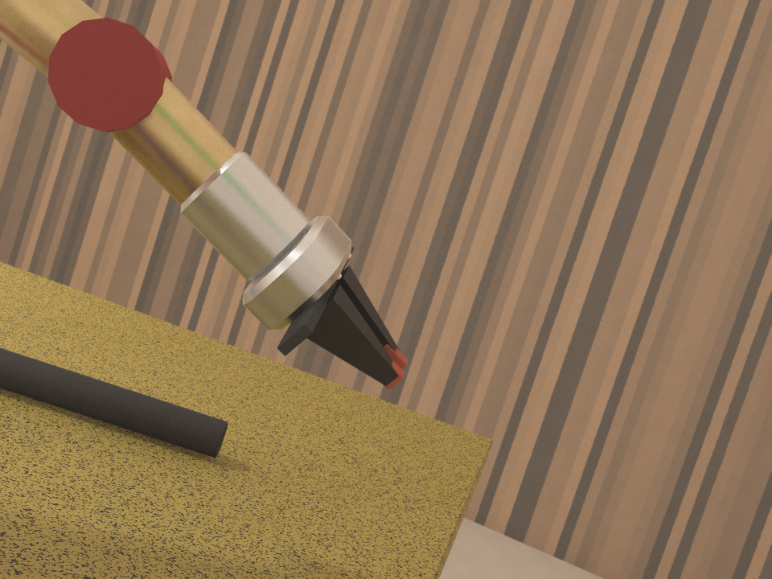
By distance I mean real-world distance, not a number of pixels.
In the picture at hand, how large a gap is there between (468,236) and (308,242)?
2615mm

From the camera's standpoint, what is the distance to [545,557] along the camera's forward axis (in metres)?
2.961

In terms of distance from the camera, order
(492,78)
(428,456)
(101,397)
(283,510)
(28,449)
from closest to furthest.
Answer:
(28,449) → (283,510) → (101,397) → (428,456) → (492,78)

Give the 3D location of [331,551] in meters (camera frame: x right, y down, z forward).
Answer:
(-0.031, 0.149, 0.589)

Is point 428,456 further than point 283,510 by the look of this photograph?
Yes

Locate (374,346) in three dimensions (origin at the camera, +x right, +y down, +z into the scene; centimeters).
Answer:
(-0.6, 3.1, 55.2)

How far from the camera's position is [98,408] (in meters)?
0.676

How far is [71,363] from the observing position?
81.7cm

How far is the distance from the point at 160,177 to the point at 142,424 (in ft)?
0.682

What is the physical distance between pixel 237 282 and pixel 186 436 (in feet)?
9.012

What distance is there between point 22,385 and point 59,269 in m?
3.115

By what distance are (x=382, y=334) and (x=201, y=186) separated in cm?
12.9

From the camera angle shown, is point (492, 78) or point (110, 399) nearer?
point (110, 399)

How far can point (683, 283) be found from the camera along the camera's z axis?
2.898m

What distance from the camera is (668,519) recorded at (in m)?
2.889

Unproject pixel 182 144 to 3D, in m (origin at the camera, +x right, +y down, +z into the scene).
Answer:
(-0.103, -0.074, 0.526)

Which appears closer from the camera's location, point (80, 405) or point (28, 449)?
point (28, 449)

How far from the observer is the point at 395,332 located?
319.7cm

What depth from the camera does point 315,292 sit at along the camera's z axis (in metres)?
0.524

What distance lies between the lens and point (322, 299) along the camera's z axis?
536 mm

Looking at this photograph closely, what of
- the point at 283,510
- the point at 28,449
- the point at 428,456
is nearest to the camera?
the point at 28,449

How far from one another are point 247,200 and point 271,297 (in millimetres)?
51

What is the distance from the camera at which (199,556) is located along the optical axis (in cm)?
51.9
